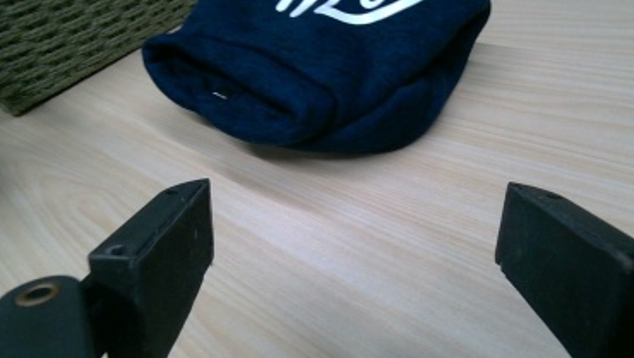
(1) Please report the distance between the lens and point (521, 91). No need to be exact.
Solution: 22cm
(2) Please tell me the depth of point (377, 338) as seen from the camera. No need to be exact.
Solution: 14cm
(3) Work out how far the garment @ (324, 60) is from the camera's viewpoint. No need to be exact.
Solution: 21cm
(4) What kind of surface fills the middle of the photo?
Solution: A light wood-grain surface
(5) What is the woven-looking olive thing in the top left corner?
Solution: It looks like part of a woven basket or mat.
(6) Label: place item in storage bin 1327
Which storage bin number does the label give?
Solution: Bin 1327
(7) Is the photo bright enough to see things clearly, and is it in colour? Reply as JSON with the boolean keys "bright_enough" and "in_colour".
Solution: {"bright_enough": true, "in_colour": true}
